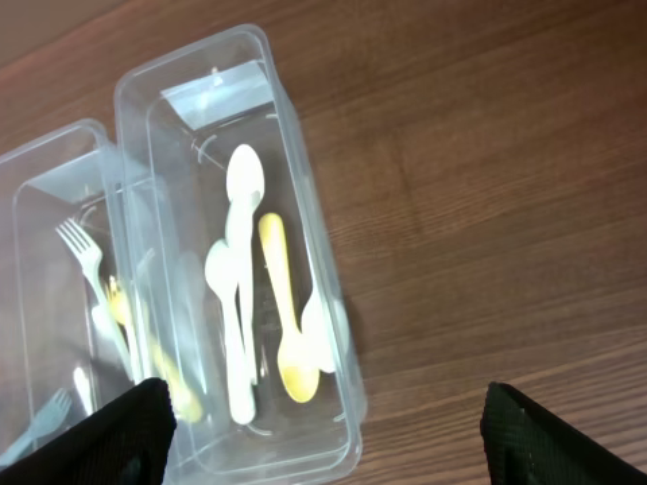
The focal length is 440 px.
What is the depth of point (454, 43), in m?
0.393
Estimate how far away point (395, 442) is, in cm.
33.3
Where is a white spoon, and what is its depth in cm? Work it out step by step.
Location: (220, 275)
Edge pixels: (216, 243), (241, 423)
Span in pixels = √((241 − 216)² + (423 − 243)²) = 182 px
Real span ≈ 15.6 cm
Distance from the camera = focal length × real span / span in pixels = 440 × 15.6 / 182 = 37.7 cm
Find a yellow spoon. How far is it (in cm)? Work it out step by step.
Location: (298, 371)
Edge pixels: (262, 217), (306, 401)
Span in pixels = √((306 − 262)² + (401 − 217)²) = 189 px
Real span ≈ 15.8 cm
Distance from the camera = focal length × real span / span in pixels = 440 × 15.8 / 189 = 36.8 cm
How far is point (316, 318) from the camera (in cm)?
35.2
